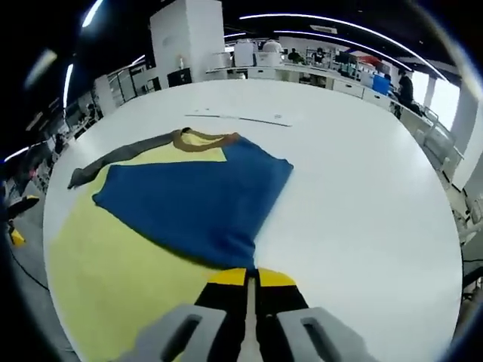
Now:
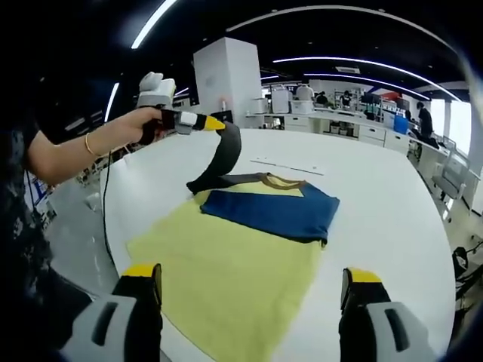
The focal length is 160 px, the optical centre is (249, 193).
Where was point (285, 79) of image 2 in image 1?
[253, 36]
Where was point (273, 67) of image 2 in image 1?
[239, 24]
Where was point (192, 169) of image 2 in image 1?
[118, 140]
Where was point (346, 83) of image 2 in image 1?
[320, 42]
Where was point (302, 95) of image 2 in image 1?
[270, 50]
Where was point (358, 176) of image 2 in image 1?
[345, 132]
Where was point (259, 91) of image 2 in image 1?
[222, 47]
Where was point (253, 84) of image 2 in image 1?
[215, 41]
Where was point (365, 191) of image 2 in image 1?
[359, 155]
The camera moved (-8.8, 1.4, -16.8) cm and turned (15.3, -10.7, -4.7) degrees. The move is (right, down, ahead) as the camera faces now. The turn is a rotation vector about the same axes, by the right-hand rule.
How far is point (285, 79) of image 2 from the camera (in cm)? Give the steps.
In image 1: (253, 36)
Lens distortion: too large to triangulate
Depth ~ 549.9 cm
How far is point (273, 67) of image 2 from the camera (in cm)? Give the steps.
In image 1: (239, 24)
Lens distortion: too large to triangulate
Depth ~ 462.9 cm
